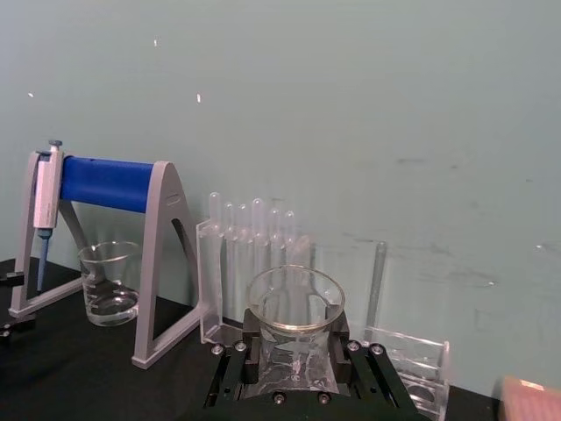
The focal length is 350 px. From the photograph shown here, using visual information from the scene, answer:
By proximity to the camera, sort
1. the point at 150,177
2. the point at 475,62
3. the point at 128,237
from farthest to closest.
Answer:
the point at 128,237, the point at 150,177, the point at 475,62

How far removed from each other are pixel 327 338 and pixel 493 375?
1.281 ft

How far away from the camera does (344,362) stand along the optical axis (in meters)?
0.14

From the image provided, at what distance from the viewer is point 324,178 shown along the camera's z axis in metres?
0.45

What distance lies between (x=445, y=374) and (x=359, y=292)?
136mm

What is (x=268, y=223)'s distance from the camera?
45.1cm

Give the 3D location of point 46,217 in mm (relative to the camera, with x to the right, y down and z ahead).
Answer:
(-353, 11, 522)

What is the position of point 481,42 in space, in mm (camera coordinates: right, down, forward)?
(205, -170, 345)

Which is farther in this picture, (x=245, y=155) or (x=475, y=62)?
(x=245, y=155)

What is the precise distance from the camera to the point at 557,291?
14.39 inches

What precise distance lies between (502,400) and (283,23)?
50.3cm

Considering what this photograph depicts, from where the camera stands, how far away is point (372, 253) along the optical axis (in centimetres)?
44.6

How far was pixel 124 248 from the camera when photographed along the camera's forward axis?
596mm

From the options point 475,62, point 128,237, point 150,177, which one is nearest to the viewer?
point 475,62

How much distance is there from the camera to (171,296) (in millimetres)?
639

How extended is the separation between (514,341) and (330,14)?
0.44 m

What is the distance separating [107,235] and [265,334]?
2.047 feet

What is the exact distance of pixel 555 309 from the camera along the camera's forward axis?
14.55 inches

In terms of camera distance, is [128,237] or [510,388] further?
[128,237]

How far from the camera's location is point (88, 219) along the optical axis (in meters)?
0.69

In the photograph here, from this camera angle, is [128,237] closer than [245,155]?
No

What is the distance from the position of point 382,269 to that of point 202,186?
11.67 inches

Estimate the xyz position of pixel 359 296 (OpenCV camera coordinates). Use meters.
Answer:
(0.111, 0.117, 0.469)
